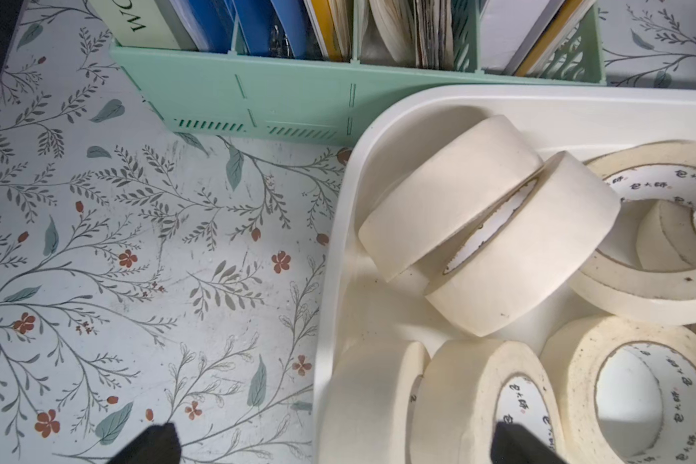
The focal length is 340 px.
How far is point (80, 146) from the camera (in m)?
0.30
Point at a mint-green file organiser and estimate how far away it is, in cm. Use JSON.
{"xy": [236, 94], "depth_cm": 24.8}
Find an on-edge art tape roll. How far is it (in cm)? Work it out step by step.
Position in the image: (482, 165)
Endpoints: (421, 166), (466, 224)
Apparent span = √((466 - 421)² + (224 - 166)²) = 73 px
Real span ≈ 3.6 cm
Distance from the camera = focal length × real span / apparent span = 340 × 3.6 / 73 = 16.8 cm
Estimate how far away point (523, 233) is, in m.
0.16
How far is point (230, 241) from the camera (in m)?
0.28
